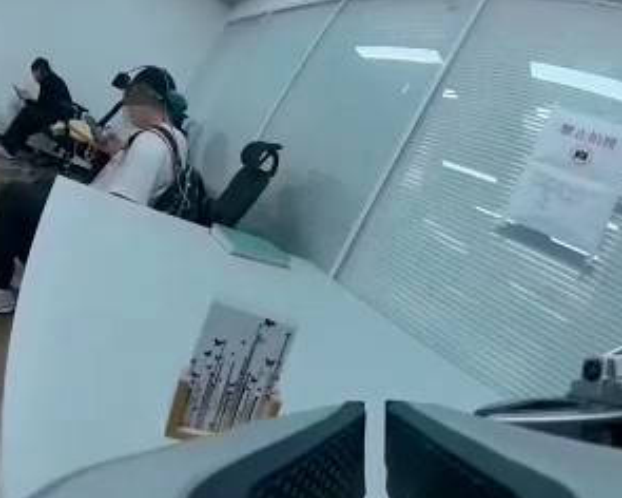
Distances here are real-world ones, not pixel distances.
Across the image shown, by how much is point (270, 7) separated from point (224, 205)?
8.653 ft

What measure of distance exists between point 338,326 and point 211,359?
1.852 feet

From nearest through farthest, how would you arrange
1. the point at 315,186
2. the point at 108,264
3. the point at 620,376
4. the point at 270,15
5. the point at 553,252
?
the point at 620,376 → the point at 108,264 → the point at 553,252 → the point at 315,186 → the point at 270,15

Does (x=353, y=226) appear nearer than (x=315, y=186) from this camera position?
Yes

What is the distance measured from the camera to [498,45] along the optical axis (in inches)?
43.58

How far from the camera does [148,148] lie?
118.7 cm

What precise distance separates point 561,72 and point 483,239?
763mm

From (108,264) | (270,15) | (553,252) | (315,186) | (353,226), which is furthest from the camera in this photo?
(270,15)

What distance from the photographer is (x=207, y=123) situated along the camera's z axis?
2.90 meters

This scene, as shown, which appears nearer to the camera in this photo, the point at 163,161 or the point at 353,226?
the point at 163,161

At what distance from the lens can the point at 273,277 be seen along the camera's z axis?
0.99 m

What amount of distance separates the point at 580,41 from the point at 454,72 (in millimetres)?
573

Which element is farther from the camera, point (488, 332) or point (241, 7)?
point (241, 7)

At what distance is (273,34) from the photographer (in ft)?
8.52

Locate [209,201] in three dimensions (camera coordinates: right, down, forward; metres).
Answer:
(-0.461, -0.212, 1.459)

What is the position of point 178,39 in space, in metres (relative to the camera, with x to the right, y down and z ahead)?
(-1.767, -2.577, 3.585)

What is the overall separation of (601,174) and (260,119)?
207.5 cm

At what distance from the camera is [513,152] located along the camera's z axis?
97.9 cm

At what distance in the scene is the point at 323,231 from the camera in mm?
1524

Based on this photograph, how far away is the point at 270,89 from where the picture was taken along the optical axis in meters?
2.25

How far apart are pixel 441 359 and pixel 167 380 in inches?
32.20

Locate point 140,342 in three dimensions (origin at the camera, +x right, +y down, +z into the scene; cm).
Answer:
(-23.9, 12.7, 42.7)

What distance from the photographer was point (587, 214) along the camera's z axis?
0.76 meters
